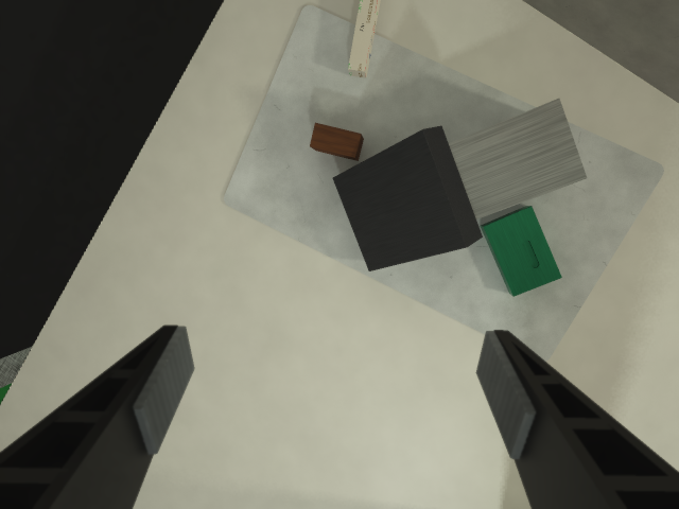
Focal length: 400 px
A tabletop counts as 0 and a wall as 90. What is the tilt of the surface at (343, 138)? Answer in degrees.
0
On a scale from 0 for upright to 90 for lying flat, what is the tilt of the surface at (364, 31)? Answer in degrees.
90
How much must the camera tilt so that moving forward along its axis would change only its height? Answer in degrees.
11
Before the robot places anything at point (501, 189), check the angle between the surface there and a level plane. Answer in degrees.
0
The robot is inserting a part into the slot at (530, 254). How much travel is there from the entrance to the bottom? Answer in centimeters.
0.3
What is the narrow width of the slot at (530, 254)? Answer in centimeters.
0.8
